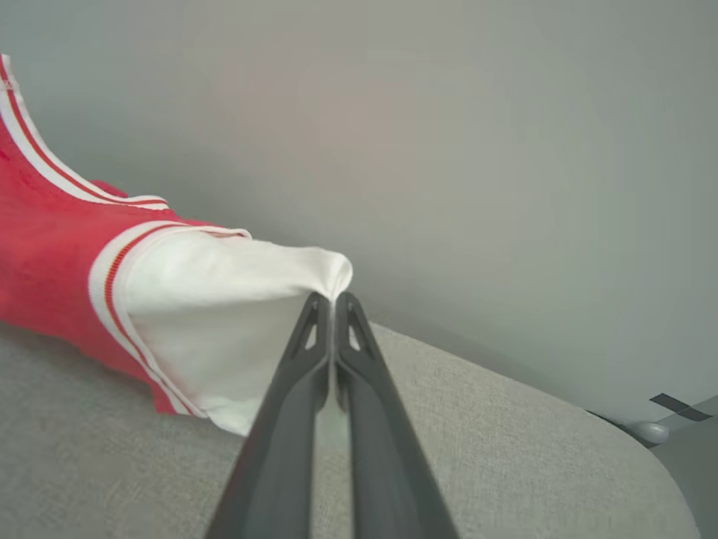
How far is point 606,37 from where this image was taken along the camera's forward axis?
0.849 ft

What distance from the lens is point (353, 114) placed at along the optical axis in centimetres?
36.0

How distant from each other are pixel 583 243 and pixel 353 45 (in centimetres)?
28.2

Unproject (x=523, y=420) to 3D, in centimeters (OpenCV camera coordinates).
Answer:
(13.1, 12.1, 30.6)

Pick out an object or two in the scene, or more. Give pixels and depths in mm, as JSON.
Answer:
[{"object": "pale wall", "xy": [440, 111], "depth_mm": 331}]

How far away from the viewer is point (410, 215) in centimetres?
41.8

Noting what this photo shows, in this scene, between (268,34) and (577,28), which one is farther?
(268,34)

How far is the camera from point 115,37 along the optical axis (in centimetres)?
38.2

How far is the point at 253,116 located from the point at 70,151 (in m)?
0.383

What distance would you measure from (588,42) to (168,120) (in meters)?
0.437

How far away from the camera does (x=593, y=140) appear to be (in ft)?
1.010

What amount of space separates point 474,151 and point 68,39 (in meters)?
0.498

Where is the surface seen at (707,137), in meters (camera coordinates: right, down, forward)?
(0.250, -0.095, 0.279)

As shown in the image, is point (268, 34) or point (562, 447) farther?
point (268, 34)

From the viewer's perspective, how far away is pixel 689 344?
0.412 metres

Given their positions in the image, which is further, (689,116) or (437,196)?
(437,196)

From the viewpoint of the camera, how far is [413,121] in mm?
346

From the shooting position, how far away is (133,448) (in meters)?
0.200
